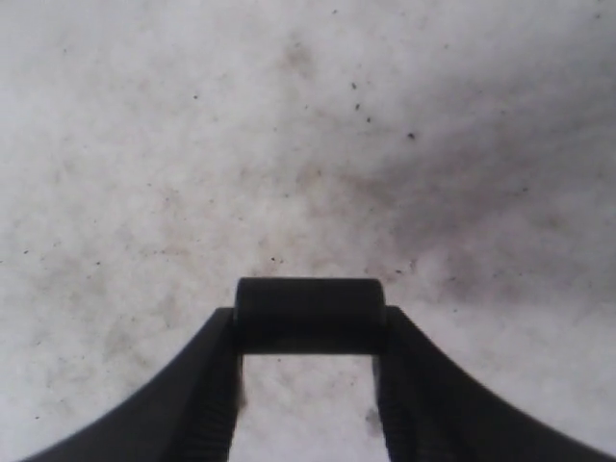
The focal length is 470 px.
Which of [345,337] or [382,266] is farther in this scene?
[382,266]

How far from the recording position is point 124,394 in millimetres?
225

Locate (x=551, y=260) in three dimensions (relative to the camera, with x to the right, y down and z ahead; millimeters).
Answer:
(64, 13, 125)

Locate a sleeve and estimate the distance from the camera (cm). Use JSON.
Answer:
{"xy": [309, 315], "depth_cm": 10.7}

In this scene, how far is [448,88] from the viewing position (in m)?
0.120

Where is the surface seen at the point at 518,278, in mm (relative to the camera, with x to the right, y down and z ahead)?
(58, 19, 130)

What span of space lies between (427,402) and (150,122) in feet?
0.415

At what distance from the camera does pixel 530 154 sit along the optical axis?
118 millimetres

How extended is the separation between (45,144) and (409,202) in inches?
5.57

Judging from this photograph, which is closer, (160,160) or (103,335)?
(160,160)

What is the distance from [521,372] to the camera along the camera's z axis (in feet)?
0.460

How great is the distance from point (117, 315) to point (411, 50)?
0.532 ft

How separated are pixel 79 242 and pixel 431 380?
165 millimetres

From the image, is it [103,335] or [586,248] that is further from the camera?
[103,335]

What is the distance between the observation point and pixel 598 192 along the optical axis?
0.377 feet

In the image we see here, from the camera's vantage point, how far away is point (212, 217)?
165 millimetres

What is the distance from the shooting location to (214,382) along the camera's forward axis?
0.086 meters

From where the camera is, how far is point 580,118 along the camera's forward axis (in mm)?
111
